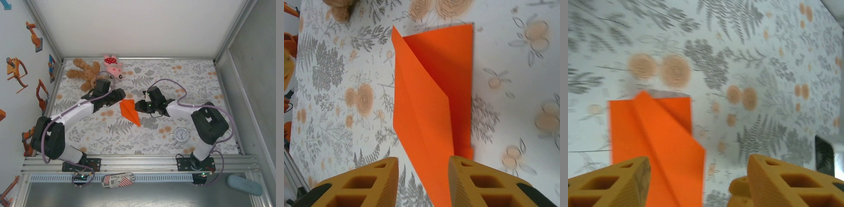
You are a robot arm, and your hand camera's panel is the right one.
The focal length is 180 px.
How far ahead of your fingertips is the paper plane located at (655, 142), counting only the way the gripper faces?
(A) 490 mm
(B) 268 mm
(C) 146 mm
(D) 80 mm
D
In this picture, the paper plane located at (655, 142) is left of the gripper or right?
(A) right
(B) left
B
